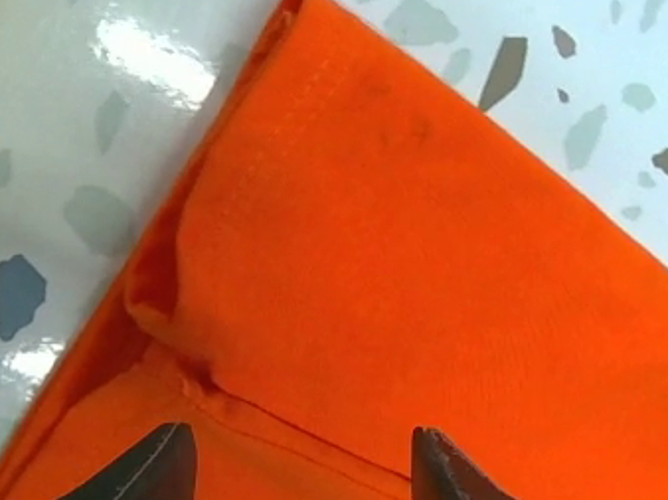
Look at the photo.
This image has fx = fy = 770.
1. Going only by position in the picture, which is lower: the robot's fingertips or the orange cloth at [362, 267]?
the robot's fingertips
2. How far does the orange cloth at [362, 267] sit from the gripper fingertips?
81mm
